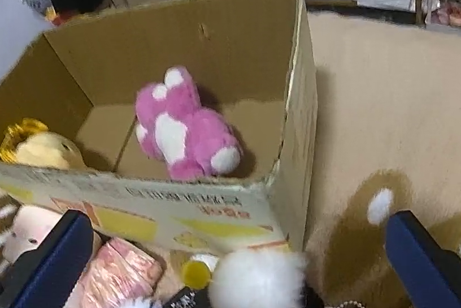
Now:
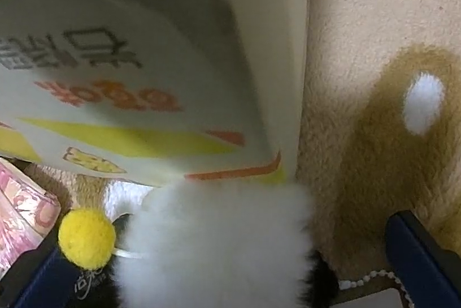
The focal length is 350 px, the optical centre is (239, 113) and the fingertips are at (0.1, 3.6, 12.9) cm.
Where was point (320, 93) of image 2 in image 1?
[318, 202]
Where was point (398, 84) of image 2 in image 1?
[366, 195]
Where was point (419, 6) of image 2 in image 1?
[387, 141]
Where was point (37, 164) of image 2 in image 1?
[143, 243]
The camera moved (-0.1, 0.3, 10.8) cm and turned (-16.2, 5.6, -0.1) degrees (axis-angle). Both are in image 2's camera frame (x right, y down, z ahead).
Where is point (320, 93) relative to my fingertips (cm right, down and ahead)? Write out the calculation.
Match in image 1: (318, 202)
Lens distortion: too large to triangulate
Estimated depth: about 14.1 cm
Right of the camera = (x - centre x) * depth / focal length = (320 - 239) * 14.1 / 350 = 3.3 cm
Down from the camera = (y - centre y) * depth / focal length = (93 - 113) * 14.1 / 350 = -0.8 cm
From the fingertips = (right, down, depth) - fingertips = (3.3, -0.8, 14.1) - (0.1, 3.6, 12.9) = (3.2, -4.4, 1.2) cm
Would the fingertips close on that exact spot? no
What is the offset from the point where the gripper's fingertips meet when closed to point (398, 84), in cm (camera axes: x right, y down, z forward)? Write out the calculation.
Match in image 1: (366, 195)
Lens distortion: significant, but it mostly cancels in the depth
Without the rotation = (366, 195) rotated by (16.2, -5.6, 0.1) degrees = (326, 94)
Parallax in x = 326 - 398 = -72 px
Pixels from centre = 326 - 239 = 87 px
Depth = (focal length * move right - pixels from centre * move ahead) / parallax = (350 * (-0.1) - 87 * 10.8) / (-72) = (-35 - 939.6) / (-72) = -974.6 / (-72) = 13.5 cm
Right of the camera: about 6.6 cm
Down from the camera: about -1.2 cm
From the fingertips = (right, down, depth) - fingertips = (6.6, -1.2, 13.5) - (0.1, 3.6, 12.9) = (6.5, -4.8, 0.6) cm
Would the fingertips close on that exact spot? no
